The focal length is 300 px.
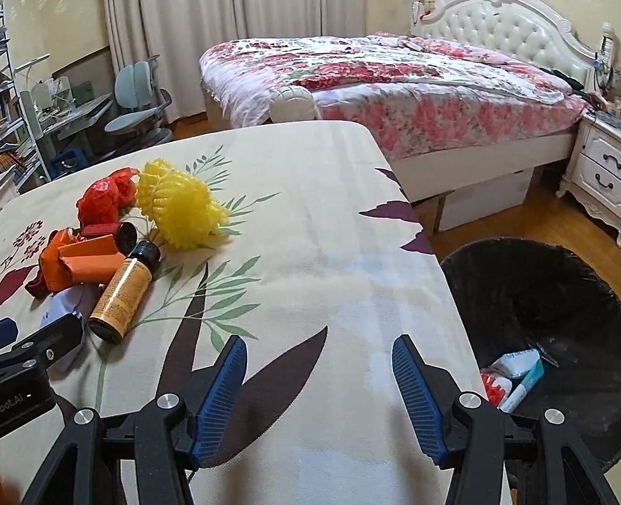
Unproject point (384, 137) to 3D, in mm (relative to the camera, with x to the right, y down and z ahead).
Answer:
(182, -287, 706)

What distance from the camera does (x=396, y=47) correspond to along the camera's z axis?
1.705 m

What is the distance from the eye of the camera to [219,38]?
2.143m

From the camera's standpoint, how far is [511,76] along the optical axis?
991mm

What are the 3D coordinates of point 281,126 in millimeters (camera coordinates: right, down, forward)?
(-39, -167, 378)

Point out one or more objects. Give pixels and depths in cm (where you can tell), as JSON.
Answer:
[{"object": "bed", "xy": [394, 86], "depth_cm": 65.4}, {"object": "black-lined bin", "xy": [566, 323], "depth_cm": 26.9}, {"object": "white nightstand", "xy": [615, 175]}, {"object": "small carton", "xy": [517, 372], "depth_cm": 26.8}]

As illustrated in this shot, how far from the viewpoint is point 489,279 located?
29.9 cm

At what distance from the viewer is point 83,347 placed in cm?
14.6

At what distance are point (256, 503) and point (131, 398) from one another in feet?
0.269

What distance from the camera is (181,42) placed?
2.021 meters

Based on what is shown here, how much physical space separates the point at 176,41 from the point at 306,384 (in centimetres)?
292.0

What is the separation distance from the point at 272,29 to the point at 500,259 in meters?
2.936

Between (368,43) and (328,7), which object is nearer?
(368,43)

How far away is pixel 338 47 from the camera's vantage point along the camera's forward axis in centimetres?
116.3

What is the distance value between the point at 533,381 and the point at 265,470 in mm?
322

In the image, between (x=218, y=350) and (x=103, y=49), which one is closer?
(x=218, y=350)

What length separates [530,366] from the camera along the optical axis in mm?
270
